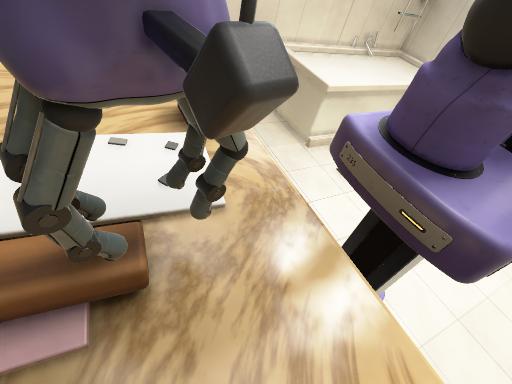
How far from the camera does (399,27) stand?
9.107 ft

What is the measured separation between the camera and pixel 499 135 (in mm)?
329

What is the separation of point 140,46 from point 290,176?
5.845 feet

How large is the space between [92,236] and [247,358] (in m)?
0.143

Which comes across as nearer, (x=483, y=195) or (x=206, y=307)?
(x=206, y=307)

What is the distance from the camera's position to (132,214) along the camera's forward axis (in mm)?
260

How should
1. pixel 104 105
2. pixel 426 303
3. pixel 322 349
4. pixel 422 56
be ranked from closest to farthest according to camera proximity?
pixel 104 105, pixel 322 349, pixel 426 303, pixel 422 56

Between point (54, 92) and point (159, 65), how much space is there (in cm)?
3.4

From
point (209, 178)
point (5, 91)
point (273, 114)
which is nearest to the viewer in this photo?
point (209, 178)

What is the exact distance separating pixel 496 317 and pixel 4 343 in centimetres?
193.6

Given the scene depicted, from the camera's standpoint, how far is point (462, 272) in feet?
1.050

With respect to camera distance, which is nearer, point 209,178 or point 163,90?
point 163,90

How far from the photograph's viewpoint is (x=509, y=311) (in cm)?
142.3

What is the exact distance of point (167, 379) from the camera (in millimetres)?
183

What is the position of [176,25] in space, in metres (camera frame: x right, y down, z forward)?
(-0.023, -0.049, 0.078)

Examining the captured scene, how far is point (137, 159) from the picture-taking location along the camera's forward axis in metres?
0.315

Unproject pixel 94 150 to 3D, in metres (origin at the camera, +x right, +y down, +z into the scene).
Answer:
(-0.188, -0.048, 0.311)

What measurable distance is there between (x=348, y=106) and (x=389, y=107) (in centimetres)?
52.2

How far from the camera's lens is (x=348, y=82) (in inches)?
75.15

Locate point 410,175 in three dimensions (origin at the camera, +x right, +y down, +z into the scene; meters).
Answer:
(0.199, -0.021, 0.343)

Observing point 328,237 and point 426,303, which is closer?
point 328,237

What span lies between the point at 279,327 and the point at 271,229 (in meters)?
0.101

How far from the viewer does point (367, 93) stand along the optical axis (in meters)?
2.084
